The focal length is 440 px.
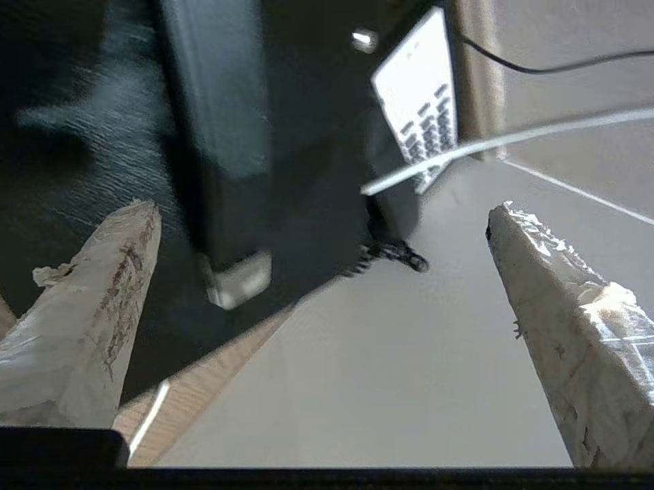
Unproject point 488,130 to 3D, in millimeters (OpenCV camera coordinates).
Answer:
(170, -122, 484)

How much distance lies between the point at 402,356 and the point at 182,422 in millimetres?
266

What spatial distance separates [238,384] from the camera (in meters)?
0.50

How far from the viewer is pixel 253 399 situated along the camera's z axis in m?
0.48

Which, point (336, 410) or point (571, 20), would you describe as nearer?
point (571, 20)

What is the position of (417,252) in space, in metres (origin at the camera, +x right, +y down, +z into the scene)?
(0.099, 0.009, 0.496)

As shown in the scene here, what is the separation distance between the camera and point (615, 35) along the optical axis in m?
0.31

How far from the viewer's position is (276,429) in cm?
45.8

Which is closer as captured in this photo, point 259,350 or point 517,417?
point 517,417

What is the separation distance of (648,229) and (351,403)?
1.044 ft

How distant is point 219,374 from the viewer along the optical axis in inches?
19.43

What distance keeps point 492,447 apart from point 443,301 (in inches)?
5.44

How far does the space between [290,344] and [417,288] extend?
155 mm

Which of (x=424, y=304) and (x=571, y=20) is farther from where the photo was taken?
(x=424, y=304)

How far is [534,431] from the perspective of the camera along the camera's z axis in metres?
0.38

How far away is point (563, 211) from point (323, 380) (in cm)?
29.8

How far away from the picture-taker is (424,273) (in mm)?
480

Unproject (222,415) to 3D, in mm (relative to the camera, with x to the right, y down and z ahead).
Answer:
(-120, 195, 491)

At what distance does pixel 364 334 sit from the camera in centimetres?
47.1

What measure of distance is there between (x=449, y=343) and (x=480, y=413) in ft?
0.22

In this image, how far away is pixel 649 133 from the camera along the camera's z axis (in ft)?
1.16
